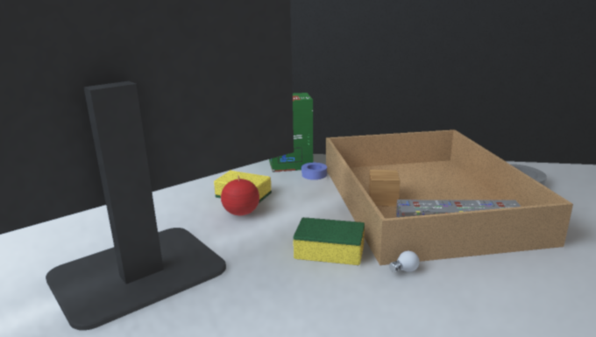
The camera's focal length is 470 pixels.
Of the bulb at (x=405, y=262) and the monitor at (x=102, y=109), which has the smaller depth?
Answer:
The monitor
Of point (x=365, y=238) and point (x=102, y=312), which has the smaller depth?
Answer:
Point (x=102, y=312)
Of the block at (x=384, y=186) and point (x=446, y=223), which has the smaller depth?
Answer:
Point (x=446, y=223)
